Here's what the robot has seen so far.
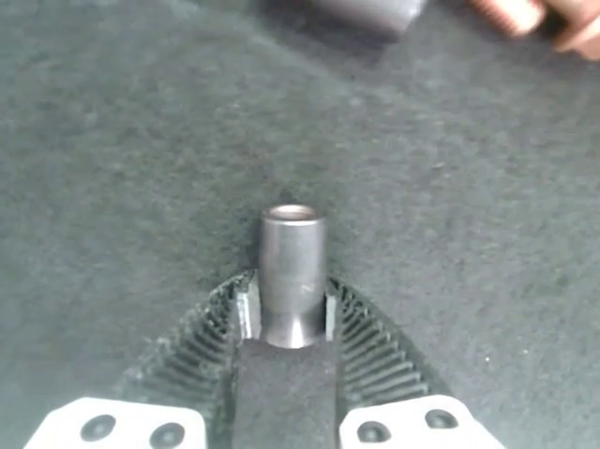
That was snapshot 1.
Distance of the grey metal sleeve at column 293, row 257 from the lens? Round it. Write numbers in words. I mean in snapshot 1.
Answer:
Twelve centimetres
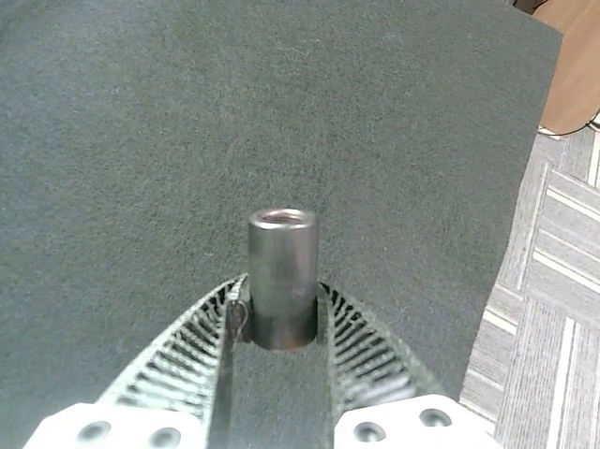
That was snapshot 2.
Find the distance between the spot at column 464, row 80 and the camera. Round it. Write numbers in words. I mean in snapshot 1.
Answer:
Twelve centimetres
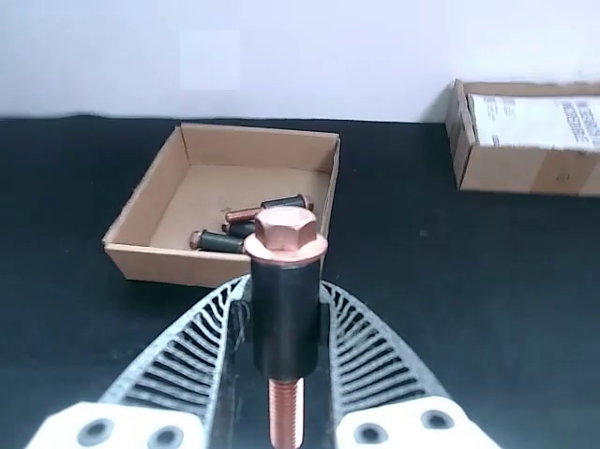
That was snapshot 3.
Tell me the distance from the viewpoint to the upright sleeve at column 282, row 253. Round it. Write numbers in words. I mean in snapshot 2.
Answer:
Eleven centimetres
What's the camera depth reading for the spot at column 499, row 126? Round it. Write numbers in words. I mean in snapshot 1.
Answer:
Thirteen centimetres
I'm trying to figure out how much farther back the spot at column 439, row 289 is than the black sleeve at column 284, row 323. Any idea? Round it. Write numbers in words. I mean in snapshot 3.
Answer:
Nineteen centimetres
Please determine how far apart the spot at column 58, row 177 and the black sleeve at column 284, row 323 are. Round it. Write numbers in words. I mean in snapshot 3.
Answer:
Forty-one centimetres
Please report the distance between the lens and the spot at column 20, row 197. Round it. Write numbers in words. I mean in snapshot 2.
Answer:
Eighteen centimetres
